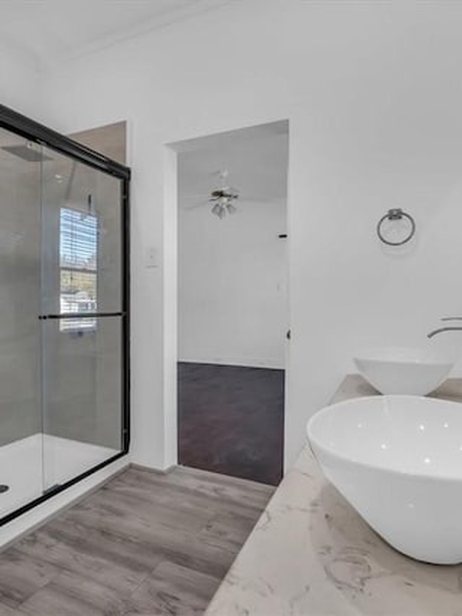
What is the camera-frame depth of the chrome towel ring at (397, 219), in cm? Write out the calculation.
Edges: (375, 227), (416, 227)
Actual size across the line of sight ≈ 19.7 cm
Size in pixels = 416 - 375 = 41 px
Focal length ≈ 390 px
Distance = focal length × actual size / size in pixels = 390 × 19.7 / 41 = 187.4 cm
